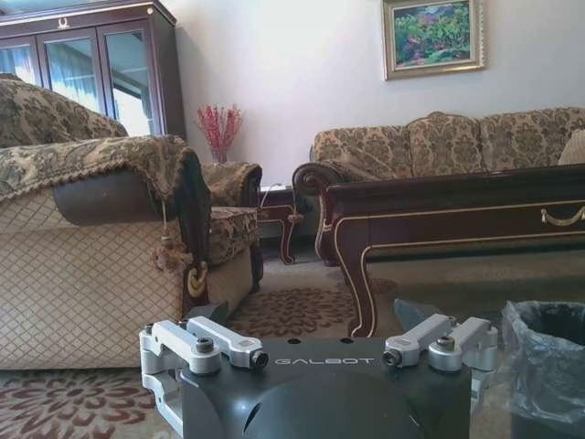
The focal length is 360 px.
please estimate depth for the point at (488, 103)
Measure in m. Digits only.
2.913
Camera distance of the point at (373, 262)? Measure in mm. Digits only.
2235
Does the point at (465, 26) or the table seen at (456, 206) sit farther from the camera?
point at (465, 26)
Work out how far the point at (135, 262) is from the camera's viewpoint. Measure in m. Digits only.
0.955
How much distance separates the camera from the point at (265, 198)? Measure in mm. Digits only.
2345
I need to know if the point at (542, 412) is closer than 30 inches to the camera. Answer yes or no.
yes
